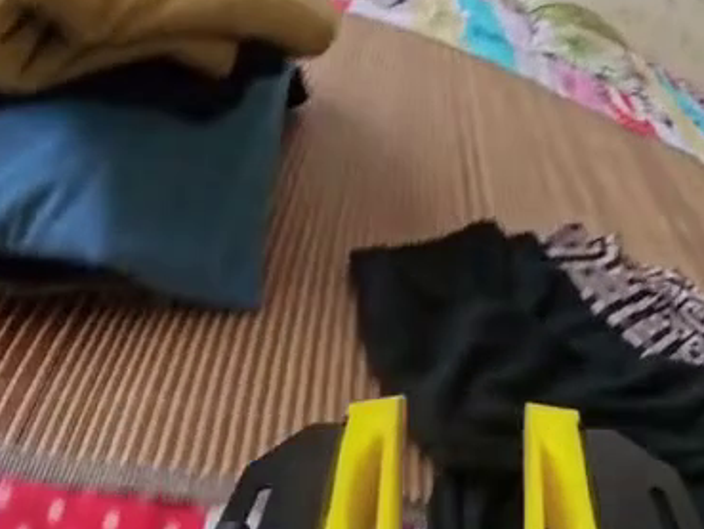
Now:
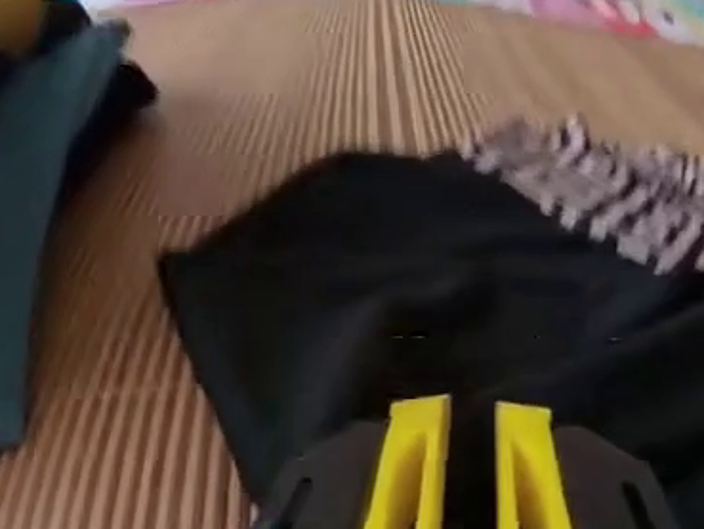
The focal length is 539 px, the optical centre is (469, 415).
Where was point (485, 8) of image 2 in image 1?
[528, 83]
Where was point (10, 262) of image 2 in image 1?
[256, 198]
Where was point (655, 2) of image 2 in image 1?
[661, 105]
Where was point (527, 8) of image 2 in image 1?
[559, 89]
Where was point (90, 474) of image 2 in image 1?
[311, 342]
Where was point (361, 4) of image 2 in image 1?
[439, 56]
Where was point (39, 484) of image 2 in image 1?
[274, 339]
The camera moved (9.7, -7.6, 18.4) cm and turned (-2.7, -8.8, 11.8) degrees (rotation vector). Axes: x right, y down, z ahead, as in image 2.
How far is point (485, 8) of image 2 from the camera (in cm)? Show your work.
In image 1: (528, 83)
Lens distortion: too large to triangulate
Estimated depth ≈ 70.0 cm
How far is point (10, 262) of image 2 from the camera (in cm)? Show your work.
In image 1: (256, 198)
Lens distortion: too large to triangulate
Estimated depth ≈ 21.1 cm
